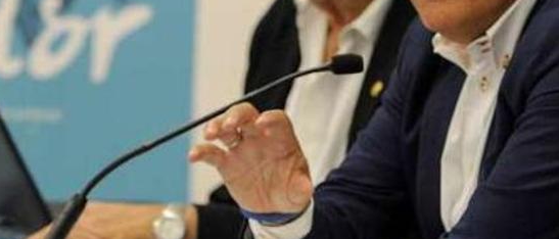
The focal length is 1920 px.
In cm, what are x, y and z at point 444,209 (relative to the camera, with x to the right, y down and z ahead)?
(24, 13, 282)

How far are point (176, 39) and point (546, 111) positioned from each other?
2291 millimetres

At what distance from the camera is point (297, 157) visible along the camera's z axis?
2.58m

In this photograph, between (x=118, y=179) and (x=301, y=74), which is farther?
(x=118, y=179)

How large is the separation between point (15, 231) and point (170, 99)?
1.26 meters

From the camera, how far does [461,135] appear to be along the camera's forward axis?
280 centimetres

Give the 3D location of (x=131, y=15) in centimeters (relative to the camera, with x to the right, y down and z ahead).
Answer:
(-37, -26, 476)

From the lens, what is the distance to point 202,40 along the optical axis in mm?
4756

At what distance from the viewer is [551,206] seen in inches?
98.8

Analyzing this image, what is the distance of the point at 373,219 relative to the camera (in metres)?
2.95

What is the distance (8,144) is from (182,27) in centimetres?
169

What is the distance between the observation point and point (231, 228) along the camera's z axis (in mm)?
3208

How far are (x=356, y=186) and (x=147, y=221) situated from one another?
0.42 m

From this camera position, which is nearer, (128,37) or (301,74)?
(301,74)

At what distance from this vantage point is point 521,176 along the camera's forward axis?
252 cm

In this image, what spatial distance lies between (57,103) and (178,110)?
0.30 meters

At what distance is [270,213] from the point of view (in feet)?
8.80

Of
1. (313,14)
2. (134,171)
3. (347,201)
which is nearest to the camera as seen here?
(347,201)

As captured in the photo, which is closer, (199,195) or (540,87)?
(540,87)

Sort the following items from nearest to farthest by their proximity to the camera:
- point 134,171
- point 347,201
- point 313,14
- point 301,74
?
point 301,74 → point 347,201 → point 313,14 → point 134,171

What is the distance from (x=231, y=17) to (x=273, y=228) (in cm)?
203

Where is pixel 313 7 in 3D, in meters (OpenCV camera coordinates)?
(0.07, -0.22, 3.79)

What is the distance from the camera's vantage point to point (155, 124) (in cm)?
477
